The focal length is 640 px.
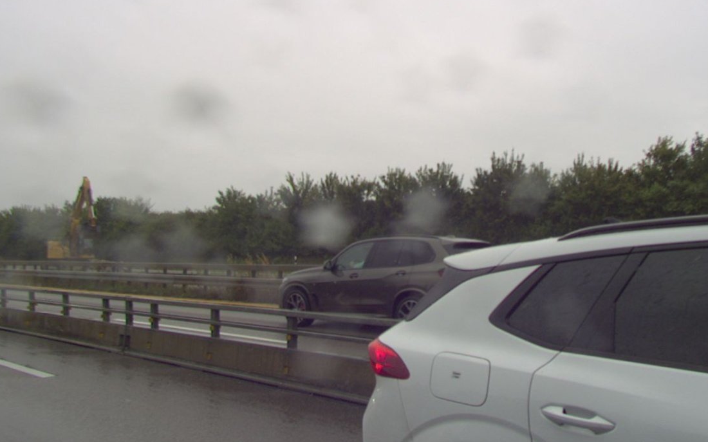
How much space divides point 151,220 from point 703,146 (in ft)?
202

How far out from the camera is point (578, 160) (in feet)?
135

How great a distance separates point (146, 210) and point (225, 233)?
733 inches

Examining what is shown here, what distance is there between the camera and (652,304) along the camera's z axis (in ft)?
6.56

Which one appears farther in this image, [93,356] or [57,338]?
[57,338]

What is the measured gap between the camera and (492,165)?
1743 inches

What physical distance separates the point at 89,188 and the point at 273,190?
642 inches

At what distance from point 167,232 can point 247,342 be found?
207 feet

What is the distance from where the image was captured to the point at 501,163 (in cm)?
4504

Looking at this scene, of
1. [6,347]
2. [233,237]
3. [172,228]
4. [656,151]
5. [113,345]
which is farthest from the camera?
[172,228]

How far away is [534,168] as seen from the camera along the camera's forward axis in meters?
45.7

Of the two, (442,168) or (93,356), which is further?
(442,168)

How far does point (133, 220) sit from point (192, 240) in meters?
14.5

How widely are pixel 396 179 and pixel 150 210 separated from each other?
3861 cm

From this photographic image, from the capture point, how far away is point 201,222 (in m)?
68.8

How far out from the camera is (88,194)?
189 feet

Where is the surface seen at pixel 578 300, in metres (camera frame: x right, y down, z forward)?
(0.77, 0.26, 2.17)

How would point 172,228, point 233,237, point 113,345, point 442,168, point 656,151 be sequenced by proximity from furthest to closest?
1. point 172,228
2. point 233,237
3. point 442,168
4. point 656,151
5. point 113,345

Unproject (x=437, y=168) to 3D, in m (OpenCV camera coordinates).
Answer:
(6.31, -3.80, 47.71)

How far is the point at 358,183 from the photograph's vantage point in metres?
54.4

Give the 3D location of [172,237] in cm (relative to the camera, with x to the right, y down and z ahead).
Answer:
(-1943, 171, 7008)

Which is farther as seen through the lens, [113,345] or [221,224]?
[221,224]

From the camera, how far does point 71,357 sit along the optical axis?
10.6 meters
